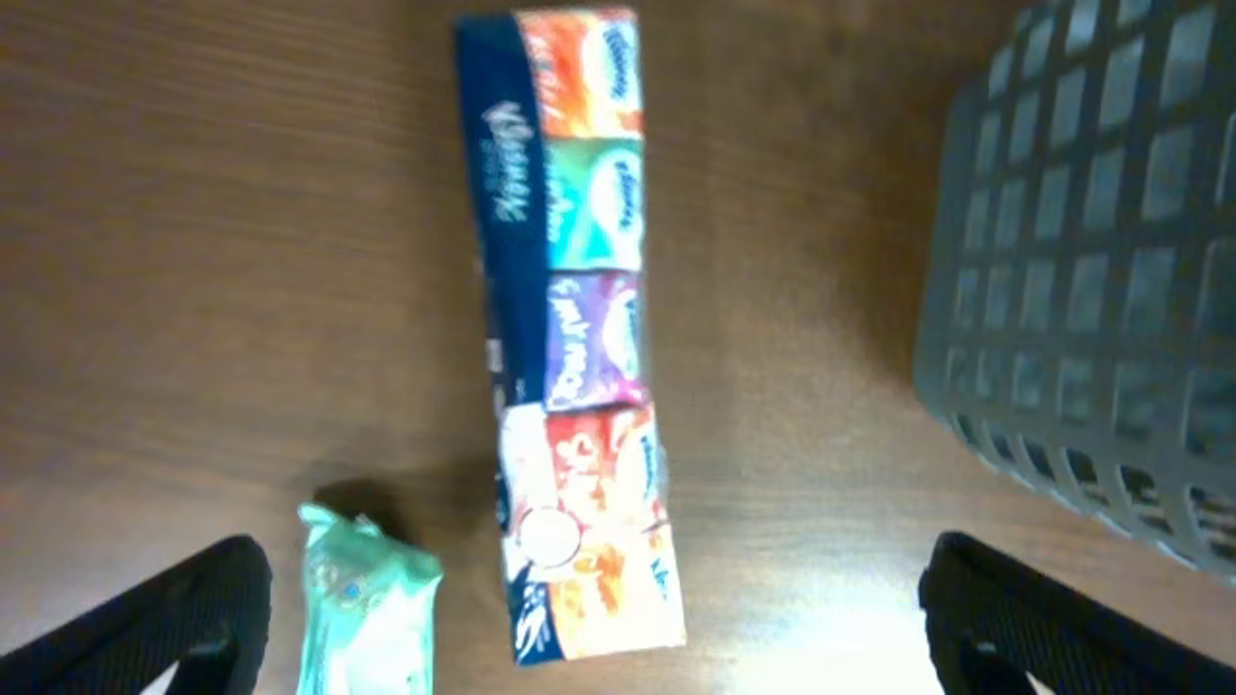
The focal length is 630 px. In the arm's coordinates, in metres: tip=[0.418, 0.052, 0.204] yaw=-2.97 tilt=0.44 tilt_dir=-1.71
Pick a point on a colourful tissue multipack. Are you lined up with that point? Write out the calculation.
Colourful tissue multipack: pixel (547, 58)
Where the gripper would land: (560, 420)
Gap right in the image ≈ -0.006 m
Gap up in the image ≈ 0.143 m
Image right, in the arm's axes = (cos(yaw), sin(yaw)) = (cos(-2.97), sin(-2.97)) = (-0.985, -0.171)
Image up, in the arm's axes = (-sin(yaw), cos(yaw)) = (0.171, -0.985)
Move = gap right · image right + gap up · image up = -0.006 · (-0.985, -0.171) + 0.143 · (0.171, -0.985) = (0.030, -0.140) m
New position = tip + move = (0.418, 0.052) + (0.030, -0.140) = (0.448, -0.088) m
Distance to move = √(0.030² + (-0.140)²) = 0.143 m
Lined up (within 0.02 m)? 0.143 ≥ 0.02, so no
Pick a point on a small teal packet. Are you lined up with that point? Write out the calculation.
Small teal packet: pixel (371, 578)
Where the gripper would land: (560, 420)
Gap right in the image ≈ -0.077 m
Gap up in the image ≈ -0.067 m
Image right, in the arm's axes = (cos(yaw), sin(yaw)) = (cos(-2.97), sin(-2.97)) = (-0.985, -0.171)
Image up, in the arm's axes = (-sin(yaw), cos(yaw)) = (0.171, -0.985)
Move = gap right · image right + gap up · image up = -0.077 · (-0.985, -0.171) + (-0.067) · (0.171, -0.985) = (0.064, 0.079) m
New position = tip + move = (0.418, 0.052) + (0.064, 0.079) = (0.482, 0.131) m
Distance to move = √(0.064² + 0.079²) = 0.102 m
Lined up (within 0.02 m)? 0.102 ≥ 0.02, so no
